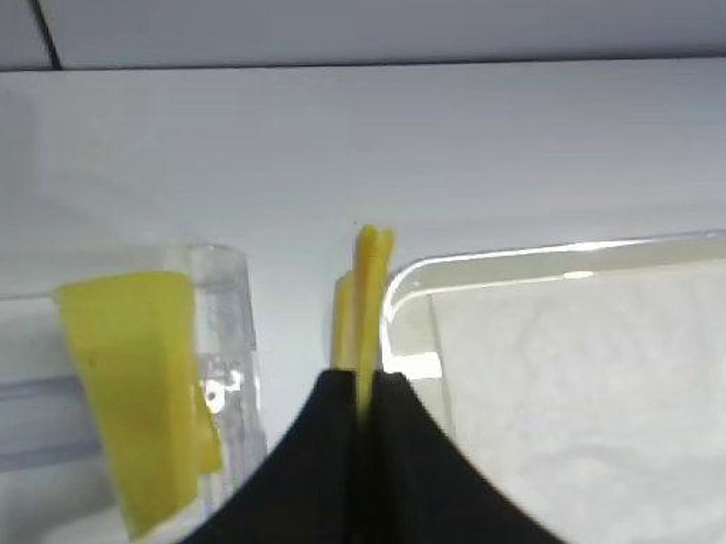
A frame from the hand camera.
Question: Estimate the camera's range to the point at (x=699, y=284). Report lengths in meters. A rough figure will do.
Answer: About 0.37 meters.

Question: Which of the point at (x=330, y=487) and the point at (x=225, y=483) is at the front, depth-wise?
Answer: The point at (x=330, y=487).

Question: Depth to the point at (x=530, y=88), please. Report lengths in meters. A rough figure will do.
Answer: About 0.37 meters.

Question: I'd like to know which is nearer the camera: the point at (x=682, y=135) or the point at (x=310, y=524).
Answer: The point at (x=310, y=524).

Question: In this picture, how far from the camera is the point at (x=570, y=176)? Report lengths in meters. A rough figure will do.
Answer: About 0.37 meters.

